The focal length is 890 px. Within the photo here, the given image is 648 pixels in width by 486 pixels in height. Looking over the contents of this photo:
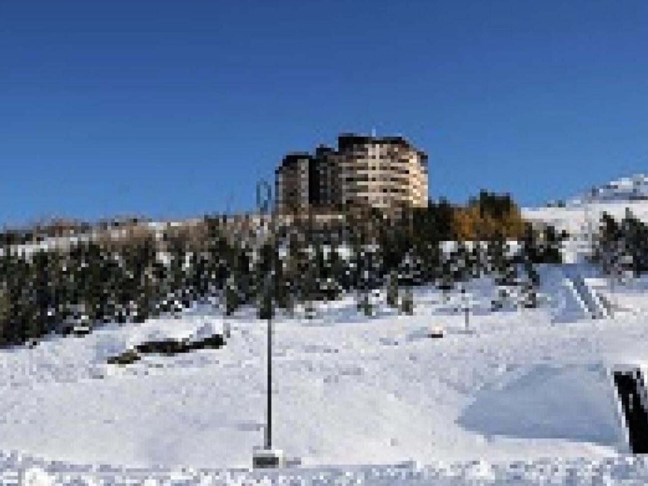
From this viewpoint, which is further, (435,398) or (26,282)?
(26,282)

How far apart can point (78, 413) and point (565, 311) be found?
111ft

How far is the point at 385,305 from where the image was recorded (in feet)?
218

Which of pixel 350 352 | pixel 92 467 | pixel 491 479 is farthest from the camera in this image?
pixel 350 352

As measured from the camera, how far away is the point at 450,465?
629 inches

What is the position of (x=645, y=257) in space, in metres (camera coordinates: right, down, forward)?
(25.88, 1.15, 72.21)

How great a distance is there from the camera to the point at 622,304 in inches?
2342

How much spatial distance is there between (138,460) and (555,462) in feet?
63.8

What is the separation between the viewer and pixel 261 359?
48931mm

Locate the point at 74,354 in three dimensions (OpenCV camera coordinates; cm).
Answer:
(-1582, 709, 5628)

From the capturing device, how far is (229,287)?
69.6 meters

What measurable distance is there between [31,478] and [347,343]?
39.7m

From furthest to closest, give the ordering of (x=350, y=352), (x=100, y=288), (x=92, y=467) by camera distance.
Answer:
(x=100, y=288) → (x=350, y=352) → (x=92, y=467)

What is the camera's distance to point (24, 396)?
42212mm

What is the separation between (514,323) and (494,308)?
20.6 feet

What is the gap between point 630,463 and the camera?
14.9m

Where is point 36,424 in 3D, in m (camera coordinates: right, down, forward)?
(-12.01, 7.57, 37.00)

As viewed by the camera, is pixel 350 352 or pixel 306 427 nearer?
pixel 306 427

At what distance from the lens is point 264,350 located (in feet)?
173

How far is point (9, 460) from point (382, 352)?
20234mm

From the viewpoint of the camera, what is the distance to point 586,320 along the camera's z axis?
53100 mm

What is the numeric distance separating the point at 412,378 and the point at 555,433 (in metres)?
8.80

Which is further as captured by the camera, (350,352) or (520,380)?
(350,352)
